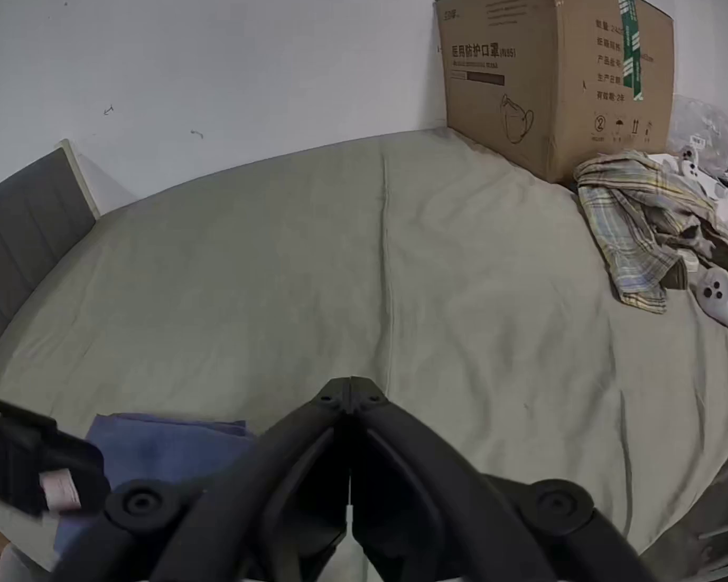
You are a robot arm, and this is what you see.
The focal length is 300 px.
The depth of the point at column 508, row 73 is 22 inches.
Depth-wise, the point at column 384, row 62 exceeds the point at column 157, row 294 by 15 inches.
The nearer to the camera, of the point at column 281, row 166 and the point at column 570, row 102, is the point at column 570, row 102.
In camera coordinates, the point at column 416, row 241 has a depth of 18 inches.
The vector from the point at column 416, row 241 to the point at column 281, row 166 has a length of 24 inches.
In this image, the depth of the point at column 204, row 293 is roughly 16 inches.
A straight line from the point at column 204, row 293 to the point at column 384, row 62 would be 37 inches long.
